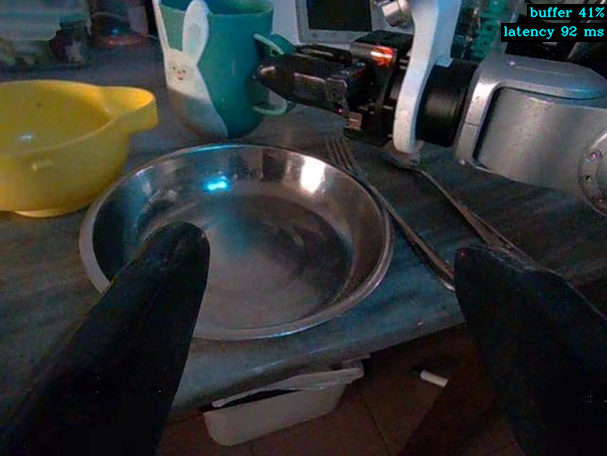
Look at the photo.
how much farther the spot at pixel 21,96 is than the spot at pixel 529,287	0.175 m
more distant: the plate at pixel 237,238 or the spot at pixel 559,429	the plate at pixel 237,238
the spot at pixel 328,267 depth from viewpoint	0.219 m
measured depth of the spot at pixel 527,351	0.070 m
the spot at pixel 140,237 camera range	0.218 m
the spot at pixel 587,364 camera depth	0.058 m
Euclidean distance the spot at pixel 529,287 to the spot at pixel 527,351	0.012 m
